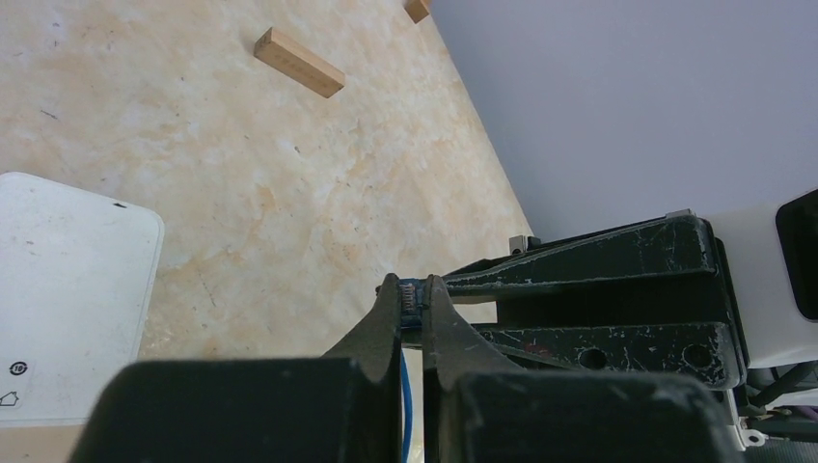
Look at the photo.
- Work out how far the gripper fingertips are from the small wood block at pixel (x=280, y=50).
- 26.5 cm
